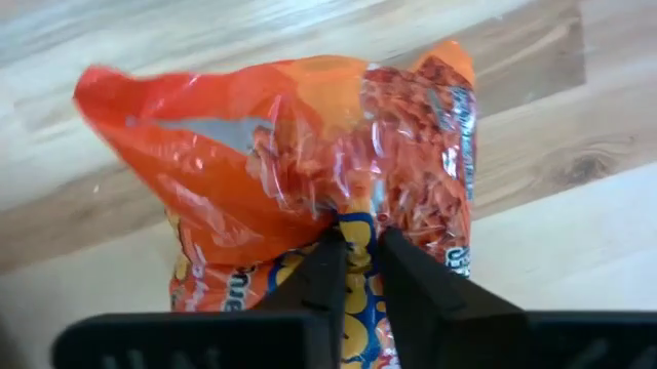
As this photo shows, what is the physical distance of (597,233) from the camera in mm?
125

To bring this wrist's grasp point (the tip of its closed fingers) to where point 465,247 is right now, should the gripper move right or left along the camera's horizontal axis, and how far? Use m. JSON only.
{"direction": "right", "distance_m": 0.029}

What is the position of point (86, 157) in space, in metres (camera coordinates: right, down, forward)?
(-0.092, -0.012, 0.124)

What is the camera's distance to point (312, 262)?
0.080 metres

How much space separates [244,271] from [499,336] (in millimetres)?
70

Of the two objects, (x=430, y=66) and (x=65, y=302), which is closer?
(x=430, y=66)

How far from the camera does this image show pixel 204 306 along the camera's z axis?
95 mm

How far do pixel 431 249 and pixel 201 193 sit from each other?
6.5 centimetres

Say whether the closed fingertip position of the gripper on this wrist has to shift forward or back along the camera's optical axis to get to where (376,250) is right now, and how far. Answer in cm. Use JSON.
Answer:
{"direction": "back", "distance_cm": 2.0}

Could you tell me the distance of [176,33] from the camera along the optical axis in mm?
109

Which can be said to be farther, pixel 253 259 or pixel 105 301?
pixel 105 301

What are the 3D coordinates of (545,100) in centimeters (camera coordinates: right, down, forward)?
(7.2, -2.9, 11.1)

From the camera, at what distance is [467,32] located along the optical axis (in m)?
0.105

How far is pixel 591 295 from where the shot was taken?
13.3cm

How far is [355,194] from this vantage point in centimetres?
8.6

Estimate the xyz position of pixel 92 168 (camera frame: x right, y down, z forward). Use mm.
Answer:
(-91, -7, 125)

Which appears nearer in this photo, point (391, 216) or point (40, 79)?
point (391, 216)

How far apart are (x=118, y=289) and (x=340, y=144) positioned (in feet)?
0.405

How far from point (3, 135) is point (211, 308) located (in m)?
0.107

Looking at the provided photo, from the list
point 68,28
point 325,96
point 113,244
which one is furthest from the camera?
point 113,244

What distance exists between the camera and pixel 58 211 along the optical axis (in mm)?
132

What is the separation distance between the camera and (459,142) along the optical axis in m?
0.094

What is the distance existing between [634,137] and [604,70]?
0.027 meters

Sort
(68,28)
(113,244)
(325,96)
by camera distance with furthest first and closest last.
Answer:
(113,244) > (68,28) > (325,96)

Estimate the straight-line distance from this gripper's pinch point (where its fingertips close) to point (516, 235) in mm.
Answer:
63

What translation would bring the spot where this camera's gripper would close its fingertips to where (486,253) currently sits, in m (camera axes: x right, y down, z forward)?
(0.051, 0.007, 0.020)
